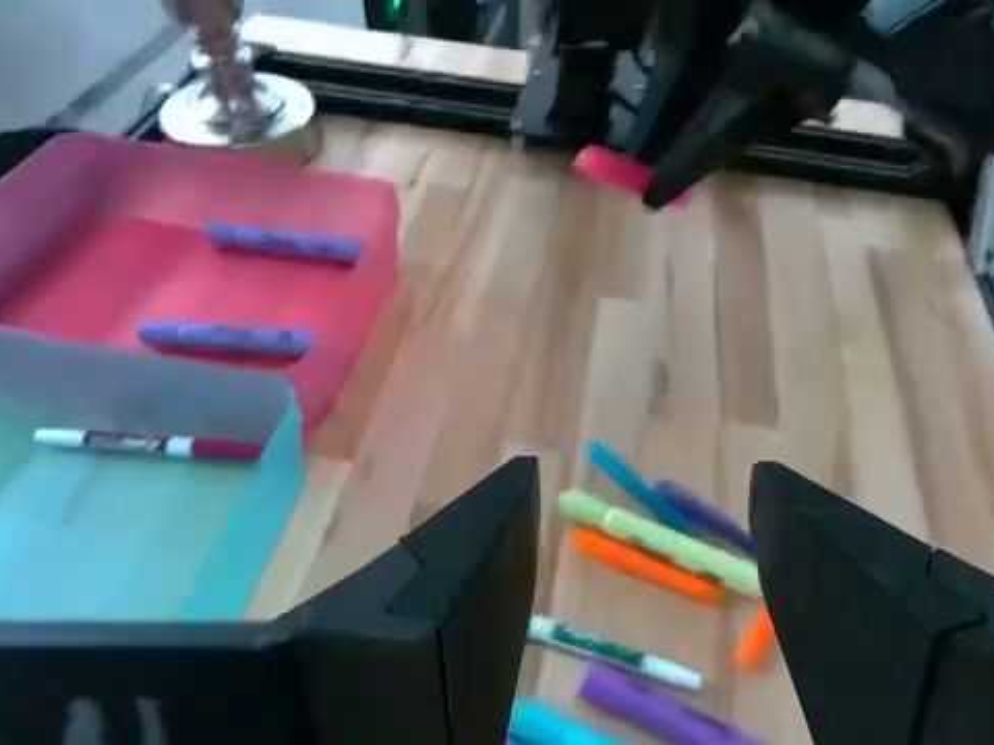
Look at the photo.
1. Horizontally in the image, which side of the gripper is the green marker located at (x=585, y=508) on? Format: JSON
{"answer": "left"}
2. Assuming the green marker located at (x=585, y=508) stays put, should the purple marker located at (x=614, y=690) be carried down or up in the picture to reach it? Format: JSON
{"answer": "up"}
